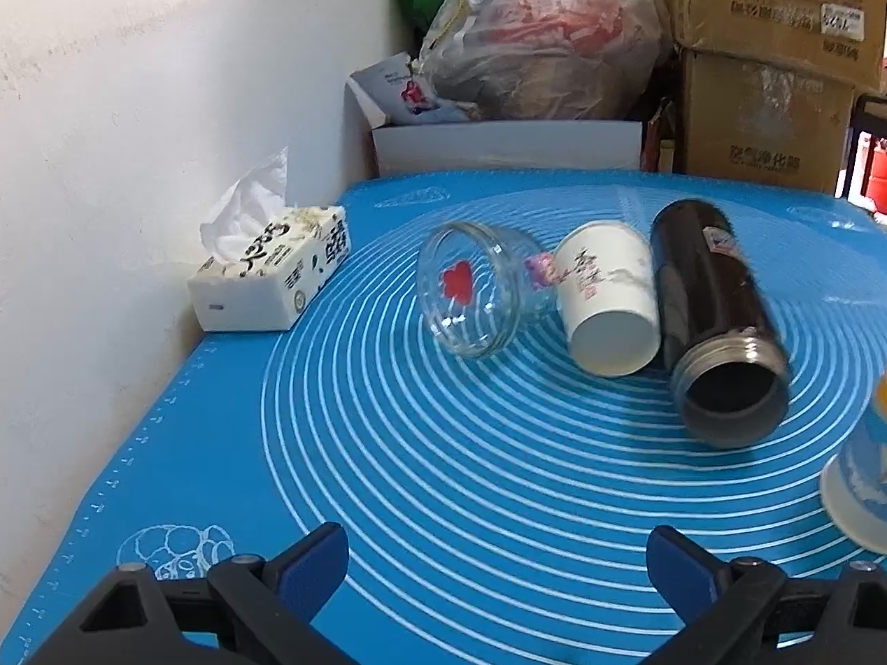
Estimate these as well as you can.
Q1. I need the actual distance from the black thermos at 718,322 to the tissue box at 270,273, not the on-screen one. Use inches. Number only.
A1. 11.3

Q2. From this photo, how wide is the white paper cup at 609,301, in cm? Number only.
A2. 5.7

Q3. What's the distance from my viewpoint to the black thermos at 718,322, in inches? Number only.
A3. 9.2

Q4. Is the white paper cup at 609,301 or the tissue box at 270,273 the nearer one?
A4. white paper cup

